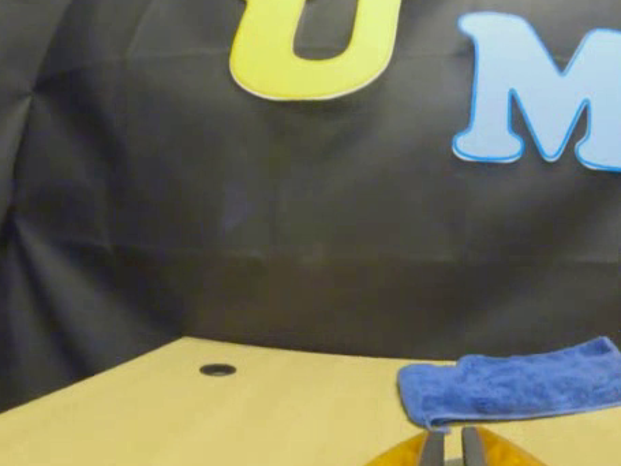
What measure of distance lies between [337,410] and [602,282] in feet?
1.649

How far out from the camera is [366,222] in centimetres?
71.9

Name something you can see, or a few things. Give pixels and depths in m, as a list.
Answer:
- folded blue towel (519, 380): 0.507 m

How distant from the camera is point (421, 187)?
695mm

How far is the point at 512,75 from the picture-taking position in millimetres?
657

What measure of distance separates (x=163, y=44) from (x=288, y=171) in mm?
413

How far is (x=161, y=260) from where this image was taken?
79.5 cm

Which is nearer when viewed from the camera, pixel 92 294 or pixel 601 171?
pixel 601 171

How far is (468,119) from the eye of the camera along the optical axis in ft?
2.217

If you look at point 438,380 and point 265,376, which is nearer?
point 438,380

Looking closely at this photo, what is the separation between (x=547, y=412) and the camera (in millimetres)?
442

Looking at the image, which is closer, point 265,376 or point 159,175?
point 265,376

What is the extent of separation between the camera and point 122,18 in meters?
0.783

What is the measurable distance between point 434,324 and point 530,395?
251 mm

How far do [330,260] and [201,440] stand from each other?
410 millimetres

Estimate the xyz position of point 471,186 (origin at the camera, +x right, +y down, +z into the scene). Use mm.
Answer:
(256, -87, 675)

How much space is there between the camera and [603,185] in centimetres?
61.9

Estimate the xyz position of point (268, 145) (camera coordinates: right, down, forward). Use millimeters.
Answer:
(-79, -168, 750)
